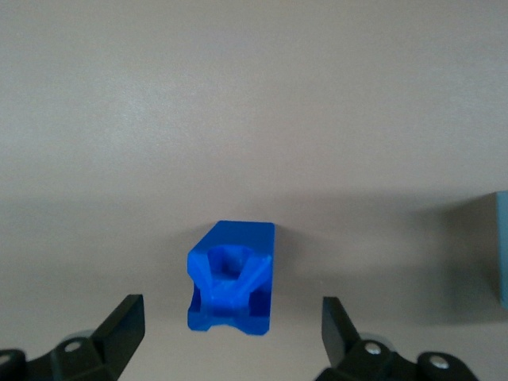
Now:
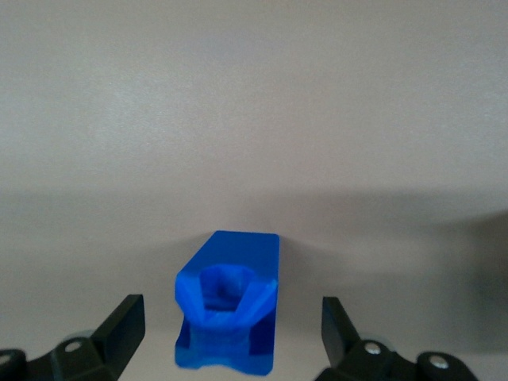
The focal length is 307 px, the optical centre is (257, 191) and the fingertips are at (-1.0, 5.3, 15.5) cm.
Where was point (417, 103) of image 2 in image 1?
[392, 106]
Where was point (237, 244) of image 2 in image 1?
[238, 230]
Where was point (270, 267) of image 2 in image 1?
[266, 247]
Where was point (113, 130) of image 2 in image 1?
[126, 133]
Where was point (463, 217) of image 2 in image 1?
[435, 207]
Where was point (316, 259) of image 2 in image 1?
[308, 244]
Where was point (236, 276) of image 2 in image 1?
[237, 255]
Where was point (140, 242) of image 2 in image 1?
[151, 232]
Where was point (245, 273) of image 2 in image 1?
[245, 252]
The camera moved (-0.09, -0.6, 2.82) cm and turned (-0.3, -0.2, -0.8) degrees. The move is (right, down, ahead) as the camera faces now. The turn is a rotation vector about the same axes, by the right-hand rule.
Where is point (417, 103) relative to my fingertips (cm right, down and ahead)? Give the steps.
In image 1: (392, 106)
Lens distortion: small
With the camera's turn undone = (392, 106) rotated by (0.3, 0.2, 0.8) degrees = (395, 106)
Shift in x = 395 − 417 = -22 px
Pixels from centre = 395 − 257 = 138 px
Depth = (focal length × move right − pixels from centre × move ahead) / shift = (307 × (-0.09) − 138 × 2.82) / (-22) = (-27.63 − 389.16) / (-22) = -416.79 / (-22) = 18.9 cm
Right of the camera = (x − centre x) × depth / focal length = (417 − 257) × 18.9 / 307 = 9.9 cm
Down from the camera = (y − centre y) × depth / focal length = (103 − 191) × 18.9 / 307 = -5.4 cm
From the fingertips = (right, down, depth) − fingertips = (9.9, -5.4, 18.9) − (-1.0, 5.3, 15.5) = (10.9, -10.7, 3.4) cm
Between the fingers? no
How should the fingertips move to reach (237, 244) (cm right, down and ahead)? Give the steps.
In image 1: (238, 230)
Lens distortion: small
With the camera's turn undone = (238, 230) rotated by (0.3, 0.2, 0.8) degrees = (239, 228)
Shift in y = 228 − 244 = -16 px
Pixels from centre = 228 − 191 = 37 px
Depth = (focal length × move down − pixels from centre × move ahead) / shift = (307 × (-0.6) − 37 × 2.82) / (-16) = (-184.2 − 104.34) / (-16) = -288.54 / (-16) = 18.0 cm
Right of the camera = (x − centre x) × depth / focal length = (237 − 257) × 18.0 / 307 = -1.2 cm
Down from the camera = (y − centre y) × depth / focal length = (244 − 191) × 18.0 / 307 = 3.1 cm
From the fingertips = (right, down, depth) − fingertips = (-1.2, 3.1, 18.0) − (-1.0, 5.3, 15.5) = (-0.2, -2.2, 2.5) cm
Between the fingers? no
